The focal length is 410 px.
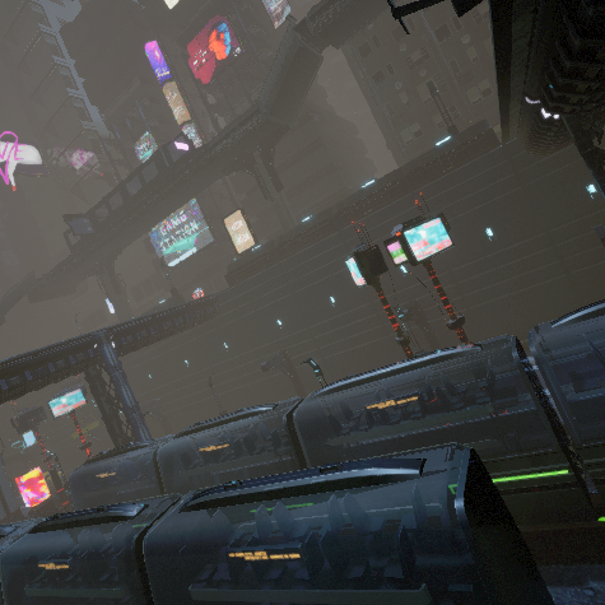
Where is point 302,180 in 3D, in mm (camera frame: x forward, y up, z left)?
(44479, 13581, 132)

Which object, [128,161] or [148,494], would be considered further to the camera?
[128,161]

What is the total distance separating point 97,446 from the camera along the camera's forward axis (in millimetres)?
51685

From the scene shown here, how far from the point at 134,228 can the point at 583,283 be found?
4083 cm

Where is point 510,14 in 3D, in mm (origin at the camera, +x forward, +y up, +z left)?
(8311, 5875, -4198)

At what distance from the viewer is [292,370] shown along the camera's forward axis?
35.4 m

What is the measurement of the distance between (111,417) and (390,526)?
844 inches

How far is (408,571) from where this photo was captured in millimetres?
7214

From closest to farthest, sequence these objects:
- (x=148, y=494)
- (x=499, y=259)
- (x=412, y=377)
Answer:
(x=412, y=377), (x=148, y=494), (x=499, y=259)

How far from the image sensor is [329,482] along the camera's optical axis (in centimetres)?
819

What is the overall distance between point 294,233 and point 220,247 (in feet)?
60.6

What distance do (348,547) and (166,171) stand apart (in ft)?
121

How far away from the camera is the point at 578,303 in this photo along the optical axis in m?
26.3

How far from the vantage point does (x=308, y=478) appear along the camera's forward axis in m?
8.49

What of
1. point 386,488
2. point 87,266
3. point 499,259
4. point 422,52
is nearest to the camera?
point 386,488

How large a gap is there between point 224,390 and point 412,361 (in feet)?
95.2

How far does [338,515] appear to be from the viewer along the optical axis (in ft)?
30.9

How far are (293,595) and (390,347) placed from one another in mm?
24952

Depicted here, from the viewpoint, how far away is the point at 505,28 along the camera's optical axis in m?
8.92

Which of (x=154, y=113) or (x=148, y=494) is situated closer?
(x=148, y=494)

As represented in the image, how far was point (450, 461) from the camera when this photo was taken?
45.3 feet

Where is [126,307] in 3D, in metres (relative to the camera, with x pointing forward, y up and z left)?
(50.01, -0.59, 22.29)

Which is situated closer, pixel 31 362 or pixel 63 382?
pixel 31 362
